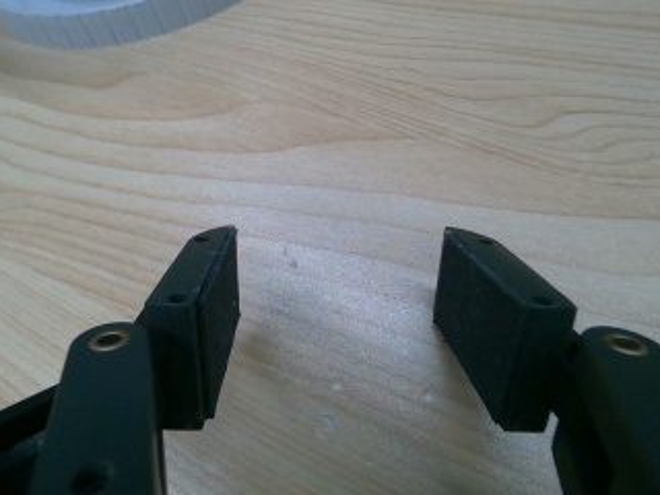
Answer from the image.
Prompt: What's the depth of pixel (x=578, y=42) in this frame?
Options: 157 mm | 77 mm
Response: 157 mm

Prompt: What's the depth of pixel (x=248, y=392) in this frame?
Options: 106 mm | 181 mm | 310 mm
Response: 106 mm

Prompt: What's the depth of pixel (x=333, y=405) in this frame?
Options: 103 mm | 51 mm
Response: 103 mm

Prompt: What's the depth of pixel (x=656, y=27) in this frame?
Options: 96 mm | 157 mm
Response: 157 mm

